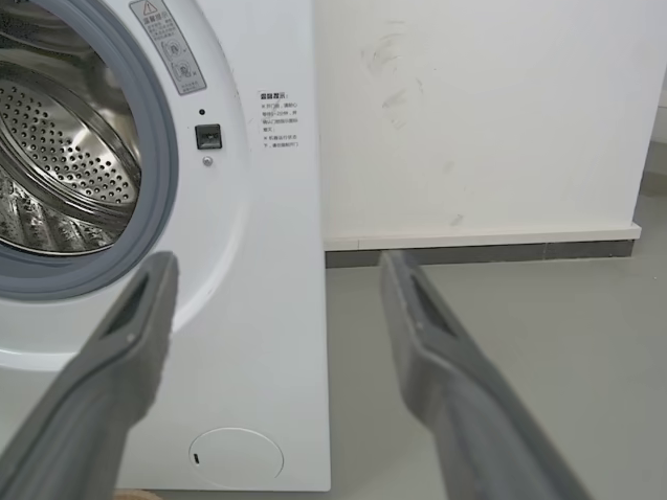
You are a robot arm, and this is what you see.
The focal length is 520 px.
Range to the white wall at pixel x=493, y=25 (centimeters)? Format: JSON
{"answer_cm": 95.8}
How much farther into the scene does the spot at pixel x=561, y=243 lie than the spot at pixel x=9, y=392 (centimeters)? Format: JSON
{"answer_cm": 60.6}
Estimate the distance that separates the white wall at pixel x=493, y=25 and the spot at pixel x=506, y=214. [centimeters] Format: JSON
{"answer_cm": 38.1}
the spot at pixel x=270, y=449 vs the spot at pixel x=448, y=207, which is further away
Format: JSON
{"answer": "spot at pixel x=448, y=207"}
I want the one farther from the camera, the spot at pixel x=395, y=112 or the spot at pixel x=285, y=179. Format: JSON
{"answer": "spot at pixel x=395, y=112"}
Roughly how far is the spot at pixel x=395, y=112 from the spot at pixel x=270, y=449 in the actual scene (centimeters)? Format: JSON
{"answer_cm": 67.5}
How far is the spot at pixel x=506, y=214 from where the picture was taken (centimeters)? Format: JSON
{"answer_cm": 113.5}
How far from the spot at pixel x=448, y=207 is the spot at pixel x=285, y=179 (centimeters)? Format: JSON
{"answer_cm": 72.8}
